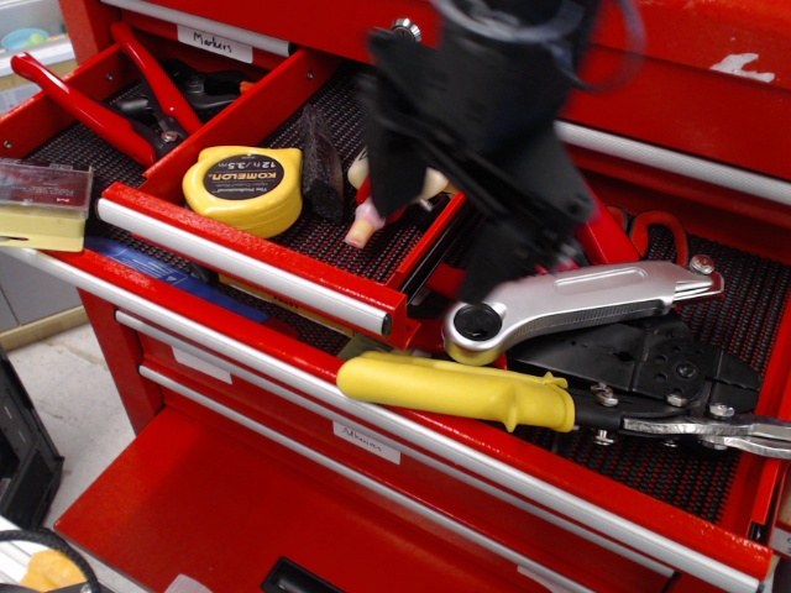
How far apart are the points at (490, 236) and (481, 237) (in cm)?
0.5
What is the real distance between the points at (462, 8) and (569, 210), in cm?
6.6
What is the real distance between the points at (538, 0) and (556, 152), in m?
0.057
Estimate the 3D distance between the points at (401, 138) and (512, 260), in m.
0.064
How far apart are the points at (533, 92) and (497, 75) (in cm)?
2.1
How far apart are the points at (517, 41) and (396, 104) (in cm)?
7.4
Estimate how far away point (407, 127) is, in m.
0.264
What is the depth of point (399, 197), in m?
0.301
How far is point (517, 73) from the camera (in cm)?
20.8
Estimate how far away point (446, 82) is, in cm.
22.5
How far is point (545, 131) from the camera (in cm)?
24.1
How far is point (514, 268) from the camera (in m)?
0.249
